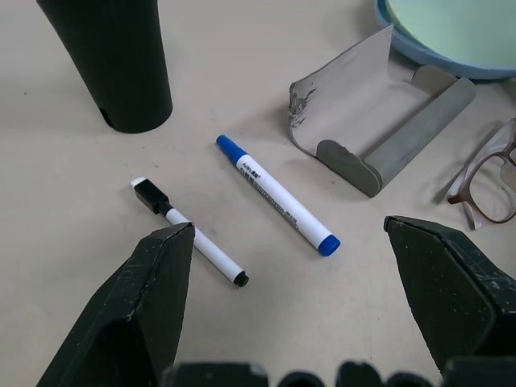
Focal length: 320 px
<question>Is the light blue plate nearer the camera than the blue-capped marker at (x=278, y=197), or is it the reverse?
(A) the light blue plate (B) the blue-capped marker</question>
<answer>B</answer>
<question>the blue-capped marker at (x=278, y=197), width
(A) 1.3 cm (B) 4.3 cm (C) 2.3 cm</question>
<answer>A</answer>
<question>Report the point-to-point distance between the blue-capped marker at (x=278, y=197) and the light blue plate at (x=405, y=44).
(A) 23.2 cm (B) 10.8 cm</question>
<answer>A</answer>
